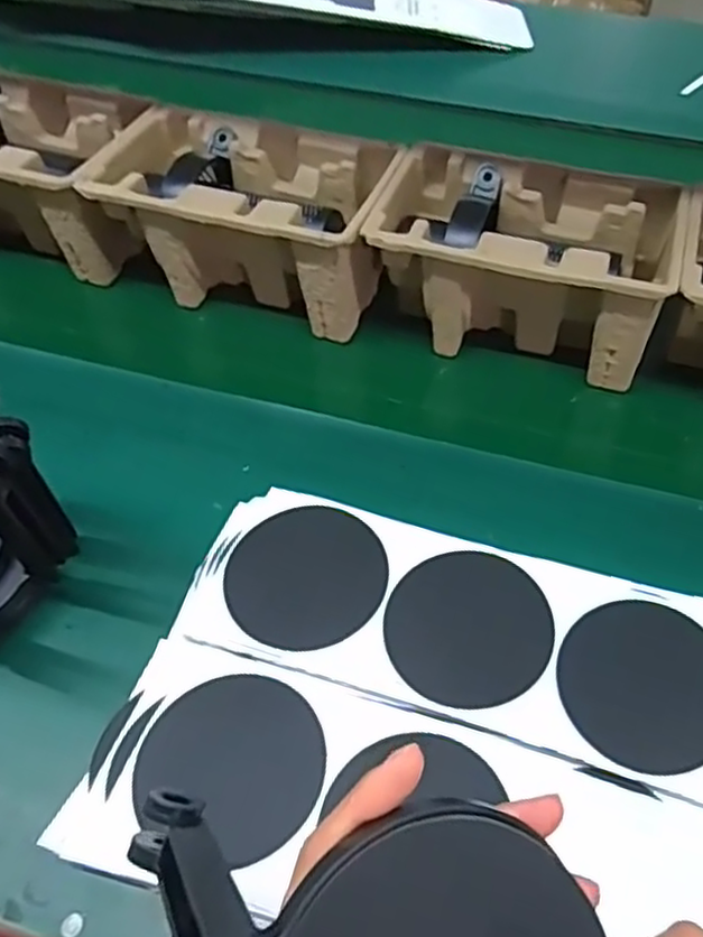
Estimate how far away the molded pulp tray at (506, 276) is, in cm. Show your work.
Endpoints: (361, 233), (679, 284)
Real size ~ 25.7 cm
Size in the image = sqrt((679 - 361)**2 + (284 - 233)**2) = 322 px
Focal length ~ 740 px
Depth = focal length * real size / size in the image = 740 * 25.7 / 322 = 59.1 cm
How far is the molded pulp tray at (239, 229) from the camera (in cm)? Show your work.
Endpoints: (78, 191), (365, 244)
Real size ~ 24.5 cm
Size in the image = sqrt((365 - 78)**2 + (244 - 191)**2) = 292 px
Depth = focal length * real size / size in the image = 740 * 24.5 / 292 = 62.1 cm
